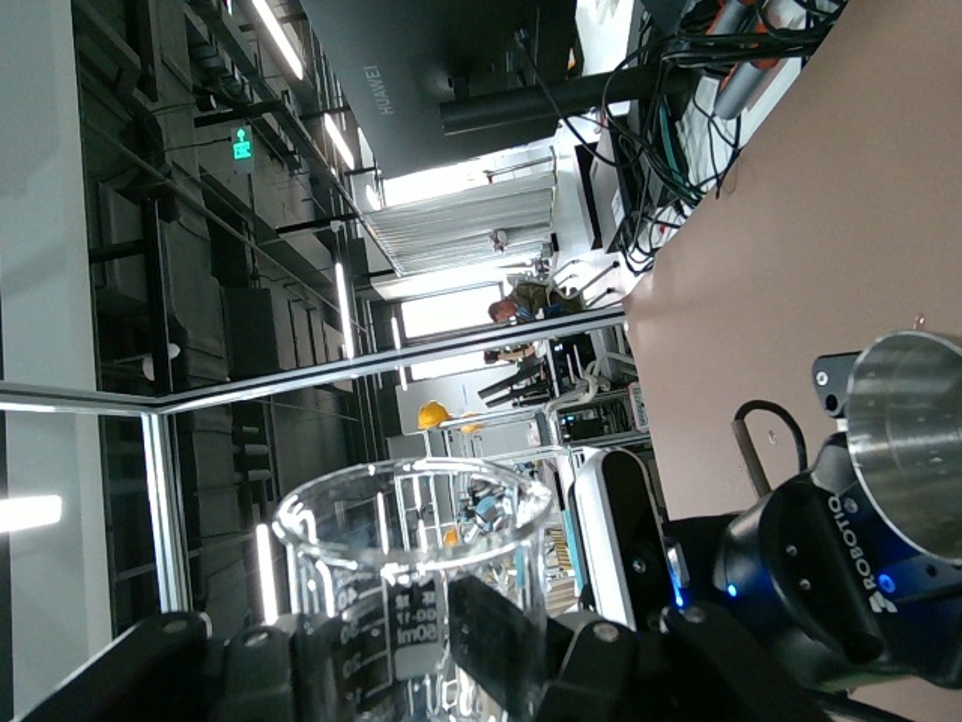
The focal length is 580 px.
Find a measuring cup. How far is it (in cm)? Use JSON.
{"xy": [402, 655], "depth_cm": 9.3}
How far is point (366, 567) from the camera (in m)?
0.09
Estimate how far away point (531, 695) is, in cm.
8.8
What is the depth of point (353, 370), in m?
1.34
